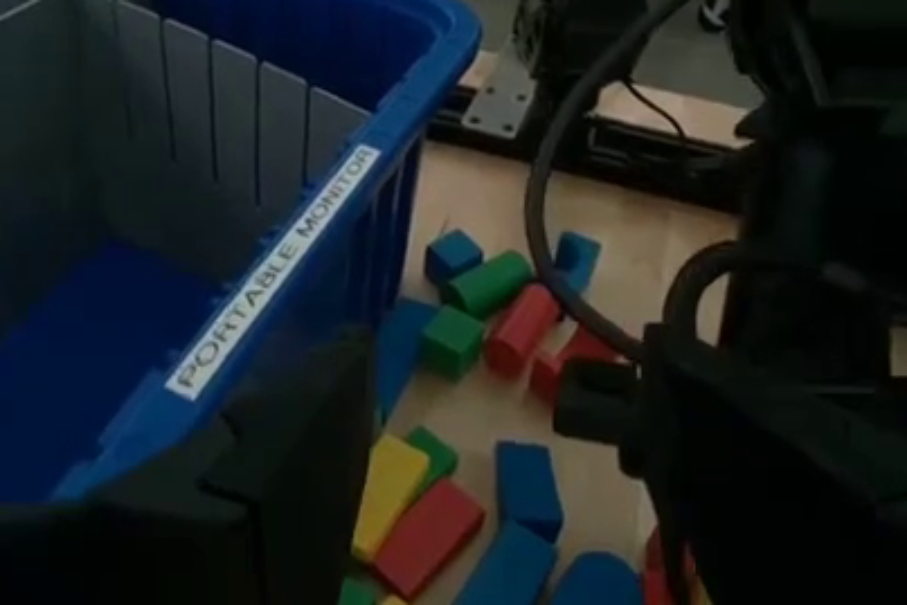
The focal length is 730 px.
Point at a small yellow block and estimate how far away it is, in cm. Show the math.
Pixel: (394, 459)
Opposite edges: (375, 555), (403, 441)
Span in pixels = sqrt((403 - 375)^2 + (555 - 441)^2) = 117 px
Real span: about 5.9 cm
Depth = focal length * real span / span in pixels = 730 * 5.9 / 117 = 36.8 cm
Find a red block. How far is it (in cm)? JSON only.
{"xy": [525, 322], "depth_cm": 46.7}
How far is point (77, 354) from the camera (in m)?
0.44
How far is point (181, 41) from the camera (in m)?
0.38
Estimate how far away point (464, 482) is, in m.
0.41
